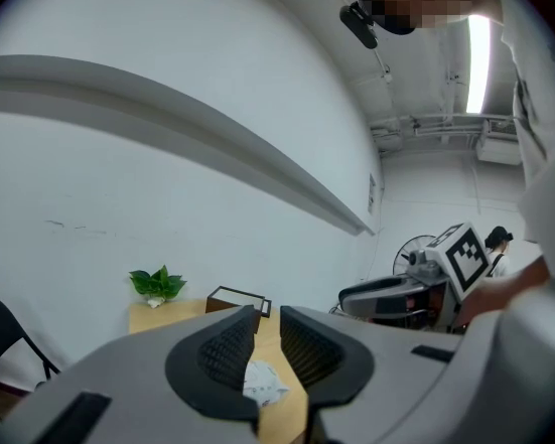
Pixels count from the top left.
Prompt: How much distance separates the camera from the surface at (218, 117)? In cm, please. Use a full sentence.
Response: The depth of the surface at (218, 117) is 49.8 cm.

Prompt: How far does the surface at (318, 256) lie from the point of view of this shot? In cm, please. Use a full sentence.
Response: The camera sees the surface at (318, 256) at a depth of 134.7 cm.

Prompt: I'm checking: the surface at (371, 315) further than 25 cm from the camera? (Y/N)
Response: N

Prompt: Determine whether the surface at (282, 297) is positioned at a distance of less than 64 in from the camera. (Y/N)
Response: Y

